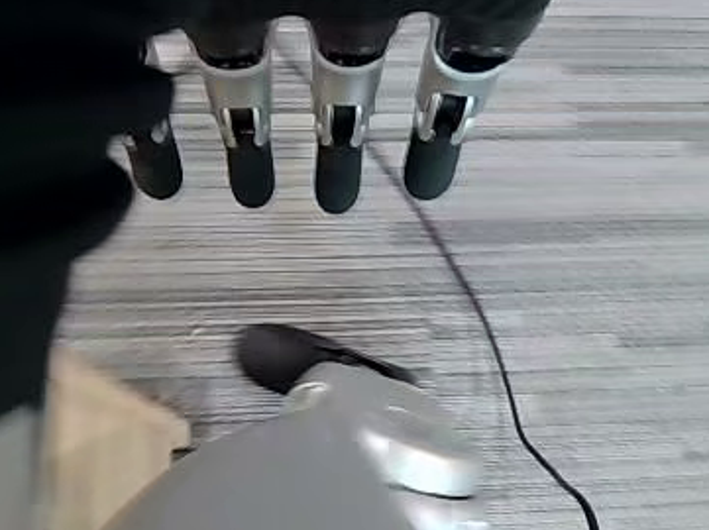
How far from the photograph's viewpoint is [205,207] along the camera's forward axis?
2.121 feet

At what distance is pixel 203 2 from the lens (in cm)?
7.2

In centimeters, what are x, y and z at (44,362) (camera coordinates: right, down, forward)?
(-3.0, 0.9, 5.8)

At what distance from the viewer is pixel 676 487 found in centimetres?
62.2

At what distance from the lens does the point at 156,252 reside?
0.625 m

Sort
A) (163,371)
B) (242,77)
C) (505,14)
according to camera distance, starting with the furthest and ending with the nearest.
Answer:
1. (163,371)
2. (242,77)
3. (505,14)

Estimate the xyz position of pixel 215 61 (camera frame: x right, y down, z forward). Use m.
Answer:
(-0.032, -0.045, 0.145)

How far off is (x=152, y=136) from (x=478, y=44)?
8.6 centimetres

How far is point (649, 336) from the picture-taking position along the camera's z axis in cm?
67.0

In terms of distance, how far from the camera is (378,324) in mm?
633

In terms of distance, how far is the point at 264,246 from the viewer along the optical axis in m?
0.642

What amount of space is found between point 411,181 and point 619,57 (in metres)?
0.671

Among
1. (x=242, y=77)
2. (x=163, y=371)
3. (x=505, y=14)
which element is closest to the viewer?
(x=505, y=14)

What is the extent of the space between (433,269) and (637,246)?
223 millimetres

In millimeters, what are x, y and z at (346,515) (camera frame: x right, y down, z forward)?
(-2, 69, 164)

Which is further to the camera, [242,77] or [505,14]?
[242,77]

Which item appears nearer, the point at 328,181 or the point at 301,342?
the point at 328,181

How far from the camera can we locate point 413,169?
196 mm

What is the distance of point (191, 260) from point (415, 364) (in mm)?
252

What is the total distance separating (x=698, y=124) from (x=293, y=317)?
505 millimetres

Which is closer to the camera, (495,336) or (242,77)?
(242,77)

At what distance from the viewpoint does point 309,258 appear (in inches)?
25.39

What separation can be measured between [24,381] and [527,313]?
2.106 ft
